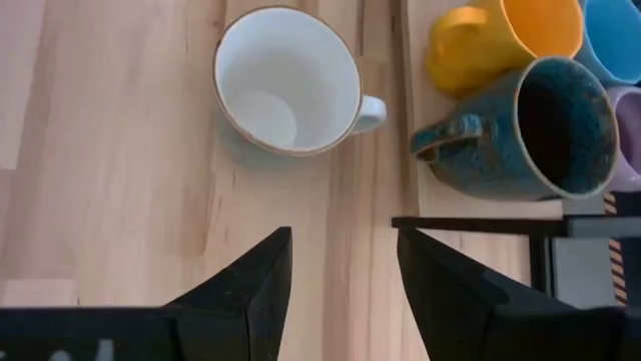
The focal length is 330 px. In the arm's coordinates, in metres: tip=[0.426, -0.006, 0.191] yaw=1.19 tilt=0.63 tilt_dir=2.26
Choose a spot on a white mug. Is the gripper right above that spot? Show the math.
White mug: at (267, 106)
Where the gripper would land: (257, 240)
Error right in the picture ~ 0.005 m
Error up in the picture ~ 0.126 m
Picture right, in the arm's axes = (cos(yaw), sin(yaw)) = (cos(1.19), sin(1.19)) = (0.372, 0.928)
Picture up, in the arm's axes = (-sin(yaw), cos(yaw)) = (-0.928, 0.372)
Move = error right * picture right + error up * picture up = 0.005 * (0.372, 0.928) + 0.126 * (-0.928, 0.372) = (-0.115, 0.052) m
Target = tip + move = (0.426, -0.006) + (-0.115, 0.052) = (0.311, 0.046) m
Distance to move = sqrt((-0.115)**2 + 0.052**2) = 0.126 m
Lined up (within 0.02 m)? 0.126 >= 0.02, so no
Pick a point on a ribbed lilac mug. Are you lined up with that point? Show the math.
Ribbed lilac mug: at (624, 95)
Where the gripper would land: (257, 240)
Error right in the picture ~ 0.268 m
Error up in the picture ~ 0.115 m
Picture right, in the arm's axes = (cos(yaw), sin(yaw)) = (cos(1.19), sin(1.19)) = (0.372, 0.928)
Picture up, in the arm's axes = (-sin(yaw), cos(yaw)) = (-0.928, 0.372)
Move = error right * picture right + error up * picture up = 0.268 * (0.372, 0.928) + 0.115 * (-0.928, 0.372) = (-0.007, 0.291) m
Target = tip + move = (0.426, -0.006) + (-0.007, 0.291) = (0.419, 0.285) m
Distance to move = sqrt((-0.007)**2 + 0.291**2) = 0.291 m
Lined up (within 0.02 m)? 0.291 >= 0.02, so no
